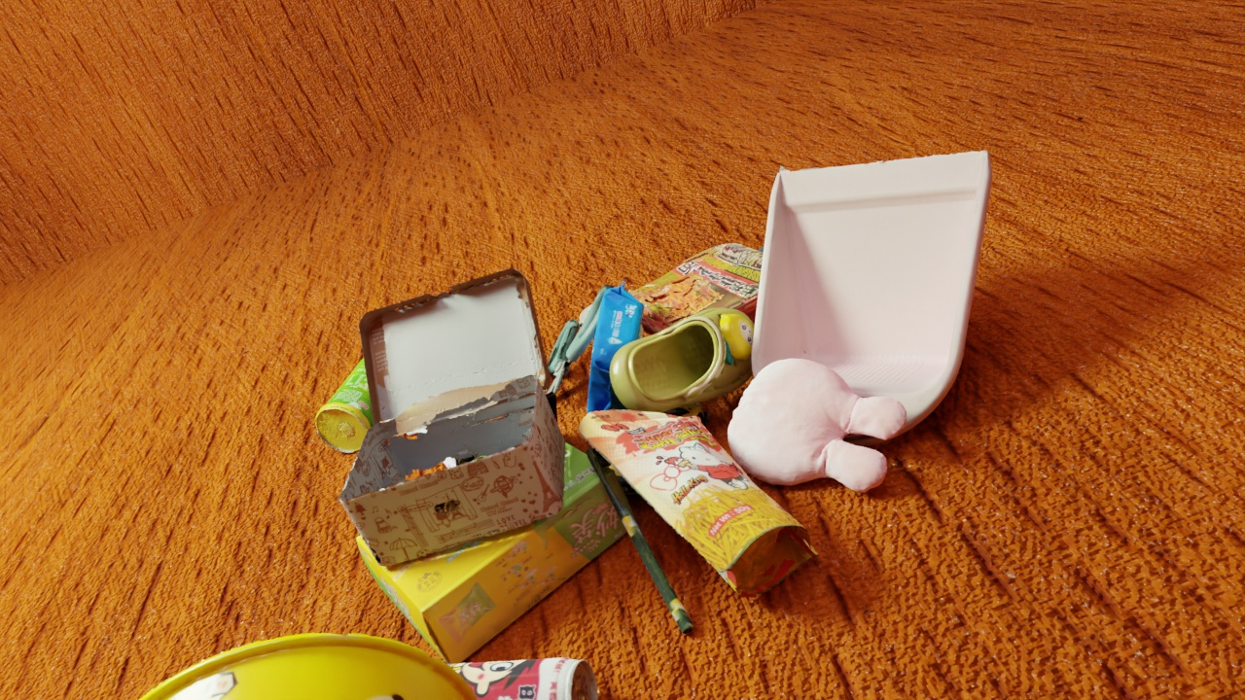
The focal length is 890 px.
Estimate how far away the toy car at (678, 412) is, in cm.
88.9
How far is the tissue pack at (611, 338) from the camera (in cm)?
98.3
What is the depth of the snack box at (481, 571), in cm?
82.1
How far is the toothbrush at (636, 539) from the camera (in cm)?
74.0
